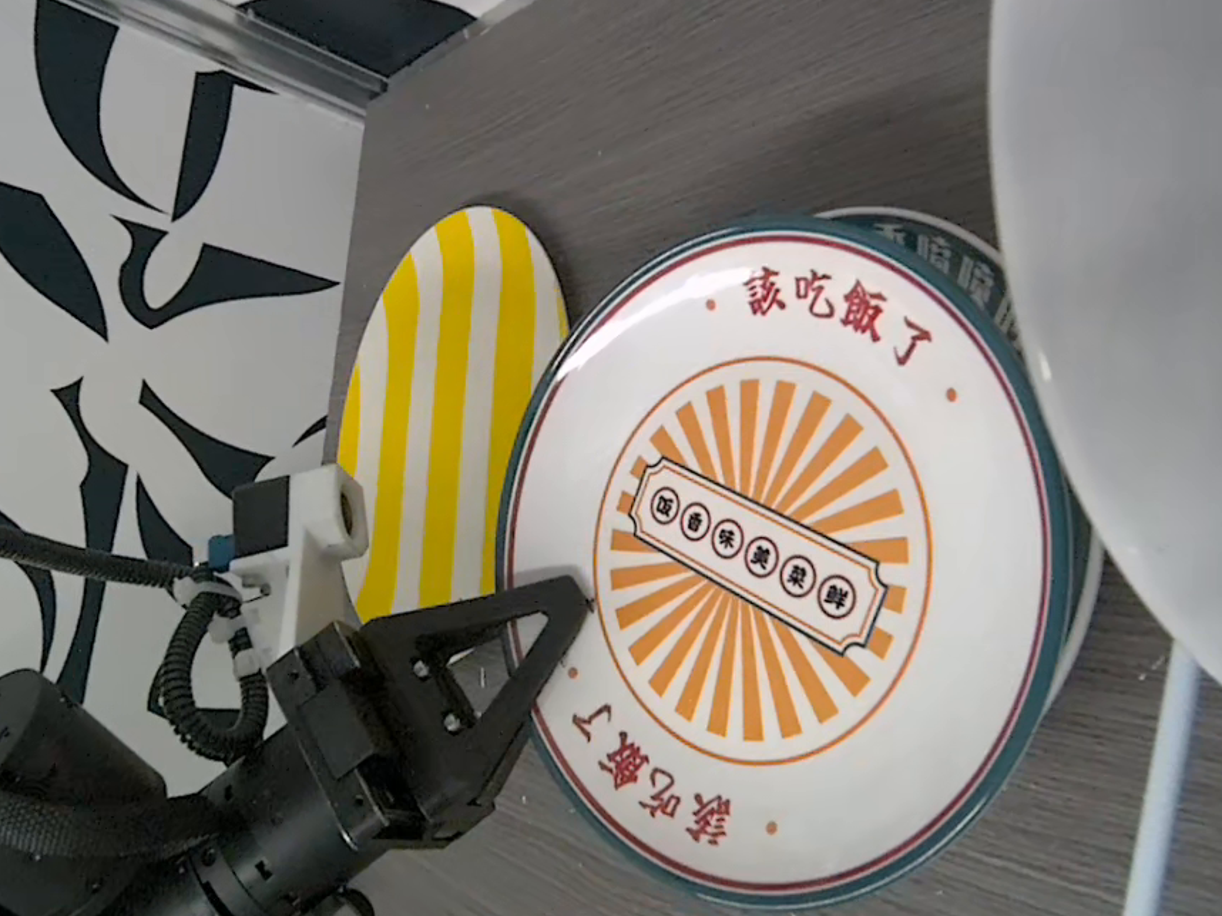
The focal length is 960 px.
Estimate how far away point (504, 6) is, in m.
0.66
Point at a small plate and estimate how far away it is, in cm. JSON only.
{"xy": [785, 479], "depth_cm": 31.1}
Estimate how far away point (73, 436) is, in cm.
68.5
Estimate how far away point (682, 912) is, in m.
0.39
